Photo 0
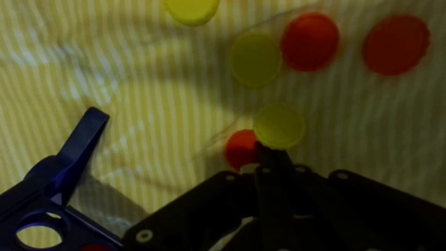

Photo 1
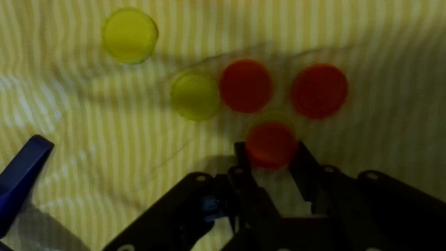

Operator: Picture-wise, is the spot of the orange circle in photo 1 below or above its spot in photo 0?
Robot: below
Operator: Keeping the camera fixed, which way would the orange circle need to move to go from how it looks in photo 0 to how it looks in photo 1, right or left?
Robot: left
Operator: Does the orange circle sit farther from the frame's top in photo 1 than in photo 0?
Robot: yes
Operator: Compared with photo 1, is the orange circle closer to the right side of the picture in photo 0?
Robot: yes
